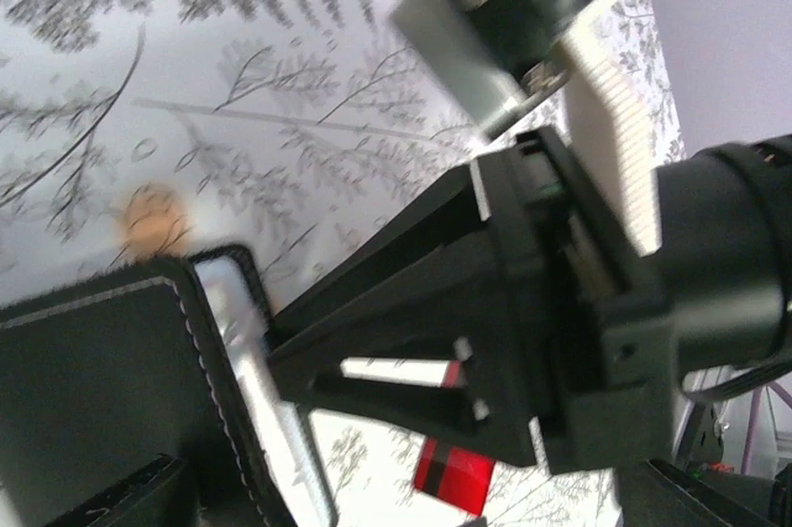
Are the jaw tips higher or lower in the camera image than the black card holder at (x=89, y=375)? lower
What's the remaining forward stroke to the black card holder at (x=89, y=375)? 0.013 meters
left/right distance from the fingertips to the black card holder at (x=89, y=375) left by 0.062 meters
